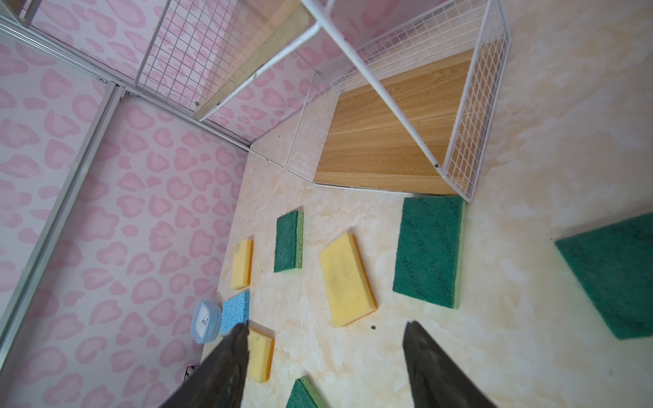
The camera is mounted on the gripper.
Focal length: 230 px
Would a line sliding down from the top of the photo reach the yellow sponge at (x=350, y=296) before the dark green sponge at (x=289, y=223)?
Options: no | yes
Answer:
no
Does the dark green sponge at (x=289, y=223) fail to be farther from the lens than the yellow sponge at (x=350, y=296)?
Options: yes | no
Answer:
no
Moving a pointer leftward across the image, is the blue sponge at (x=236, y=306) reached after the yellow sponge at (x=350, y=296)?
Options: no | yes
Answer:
yes
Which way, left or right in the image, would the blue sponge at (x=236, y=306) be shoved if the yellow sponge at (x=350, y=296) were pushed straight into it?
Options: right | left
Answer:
left
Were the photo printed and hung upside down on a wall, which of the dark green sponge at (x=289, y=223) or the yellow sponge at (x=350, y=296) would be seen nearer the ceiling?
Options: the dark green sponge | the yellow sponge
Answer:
the yellow sponge
